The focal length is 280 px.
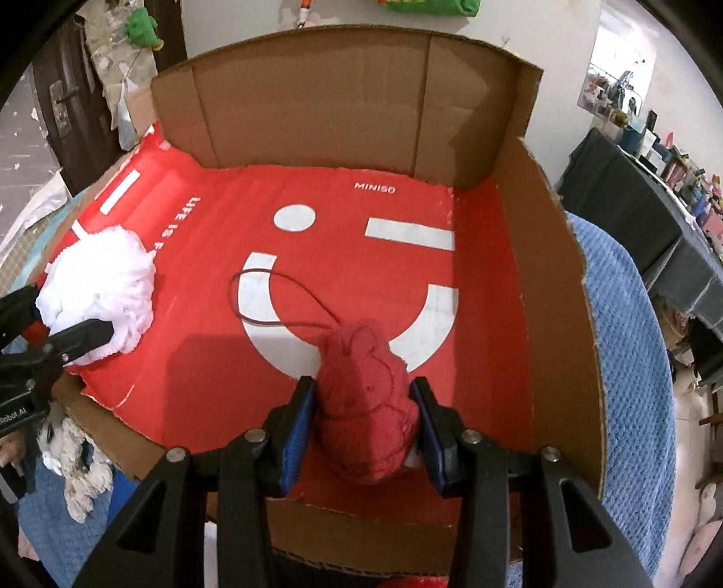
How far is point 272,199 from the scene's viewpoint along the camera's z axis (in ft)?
0.686

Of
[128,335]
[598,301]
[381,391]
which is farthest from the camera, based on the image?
[598,301]

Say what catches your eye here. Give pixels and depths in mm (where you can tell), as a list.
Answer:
- pouf (102, 294)
- cluttered dark table (655, 189)
- red knitted soft toy (363, 402): 95 mm
- box (510, 113): 147 mm
- blue blanket (633, 362)

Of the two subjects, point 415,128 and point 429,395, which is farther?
point 415,128

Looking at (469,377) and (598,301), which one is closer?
(469,377)

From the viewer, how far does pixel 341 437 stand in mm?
90

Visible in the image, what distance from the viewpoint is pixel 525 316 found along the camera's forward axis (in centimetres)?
12.3

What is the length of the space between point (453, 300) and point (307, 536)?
0.144 m

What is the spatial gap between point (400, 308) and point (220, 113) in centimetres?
24.9

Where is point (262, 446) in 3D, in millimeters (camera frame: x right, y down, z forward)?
(-29, 39, 71)

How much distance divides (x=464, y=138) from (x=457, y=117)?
0.019 metres

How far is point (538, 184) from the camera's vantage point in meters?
0.116

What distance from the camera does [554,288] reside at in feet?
0.324

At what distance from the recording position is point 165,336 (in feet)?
0.459

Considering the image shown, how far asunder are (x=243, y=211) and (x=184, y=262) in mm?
64

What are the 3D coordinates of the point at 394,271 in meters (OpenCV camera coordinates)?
(0.020, -0.027, 0.173)

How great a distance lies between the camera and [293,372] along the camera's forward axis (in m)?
0.134

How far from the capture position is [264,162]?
23.7 centimetres
